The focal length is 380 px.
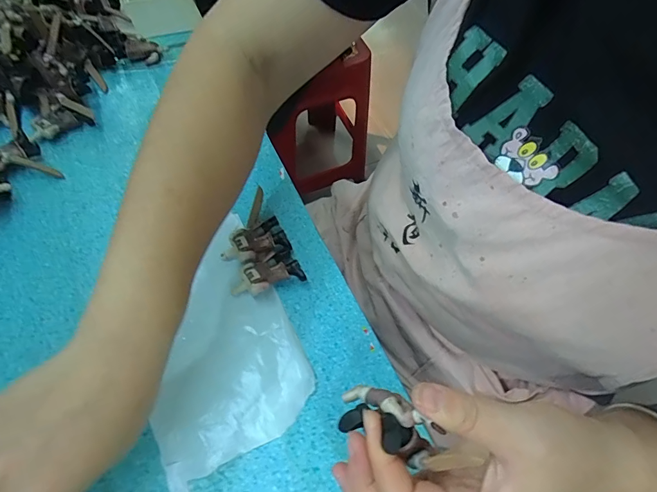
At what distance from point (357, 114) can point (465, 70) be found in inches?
36.26

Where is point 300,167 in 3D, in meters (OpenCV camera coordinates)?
(-0.102, -0.285, 1.397)

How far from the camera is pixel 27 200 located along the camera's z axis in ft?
1.167

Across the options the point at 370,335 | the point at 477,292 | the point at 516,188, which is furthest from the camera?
the point at 370,335

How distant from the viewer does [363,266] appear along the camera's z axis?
1.415 ft

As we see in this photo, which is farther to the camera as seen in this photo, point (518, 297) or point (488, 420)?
point (518, 297)

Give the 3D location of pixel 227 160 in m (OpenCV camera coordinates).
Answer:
(-0.071, -0.060, 0.270)

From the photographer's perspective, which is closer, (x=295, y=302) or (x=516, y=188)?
(x=516, y=188)

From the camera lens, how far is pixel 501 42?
0.202 m

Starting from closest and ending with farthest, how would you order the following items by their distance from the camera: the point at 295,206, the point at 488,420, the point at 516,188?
the point at 488,420 → the point at 516,188 → the point at 295,206

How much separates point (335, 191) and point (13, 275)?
37.6cm

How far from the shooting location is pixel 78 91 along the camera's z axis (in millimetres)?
400

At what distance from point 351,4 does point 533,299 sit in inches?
8.29

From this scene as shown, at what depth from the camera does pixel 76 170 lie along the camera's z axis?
0.376m

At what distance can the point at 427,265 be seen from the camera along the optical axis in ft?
0.943

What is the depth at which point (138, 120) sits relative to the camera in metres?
0.418

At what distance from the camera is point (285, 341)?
0.305 m

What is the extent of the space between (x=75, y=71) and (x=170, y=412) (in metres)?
0.380

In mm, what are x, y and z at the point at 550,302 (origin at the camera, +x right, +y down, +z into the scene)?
(121, 31, 209)

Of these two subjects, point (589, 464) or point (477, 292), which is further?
point (477, 292)

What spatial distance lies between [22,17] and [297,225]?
1.182ft

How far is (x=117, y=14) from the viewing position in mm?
491

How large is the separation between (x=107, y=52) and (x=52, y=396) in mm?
412
